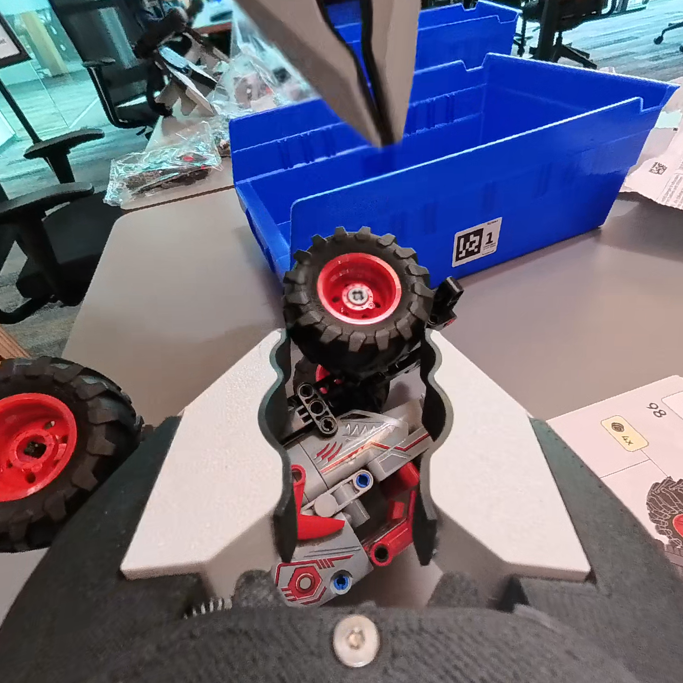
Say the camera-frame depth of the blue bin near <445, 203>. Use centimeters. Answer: 26.2 cm.
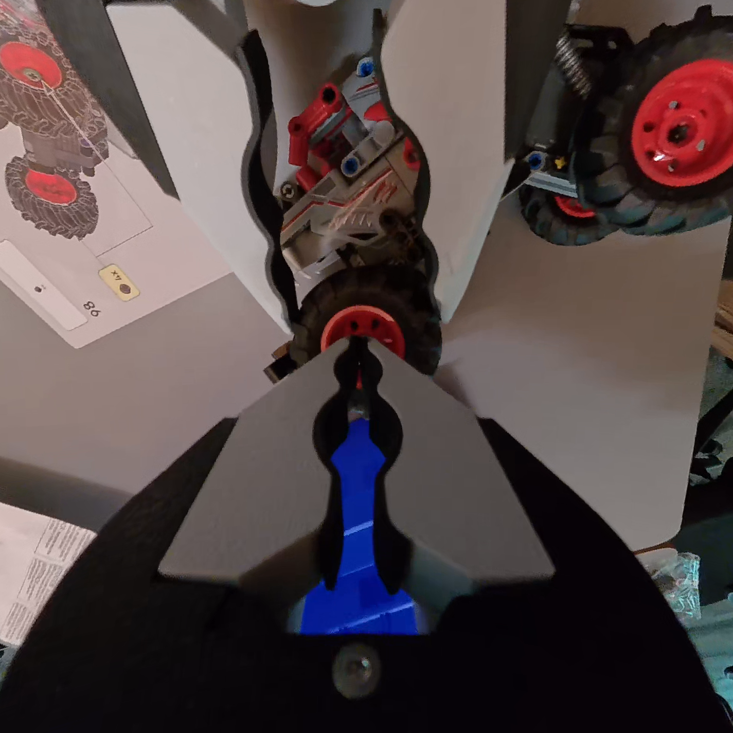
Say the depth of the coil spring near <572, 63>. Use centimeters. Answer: 14.4 cm.
